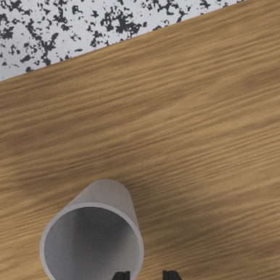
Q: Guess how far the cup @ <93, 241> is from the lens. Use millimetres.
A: approximately 305 millimetres
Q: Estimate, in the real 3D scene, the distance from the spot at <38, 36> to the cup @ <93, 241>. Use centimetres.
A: approximately 19.0 centimetres
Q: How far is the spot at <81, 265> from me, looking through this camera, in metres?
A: approximately 0.268 metres
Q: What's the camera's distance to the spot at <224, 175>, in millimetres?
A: approximately 331 millimetres
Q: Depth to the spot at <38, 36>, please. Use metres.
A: approximately 0.313 metres
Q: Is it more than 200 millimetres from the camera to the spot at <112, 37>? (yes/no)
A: yes
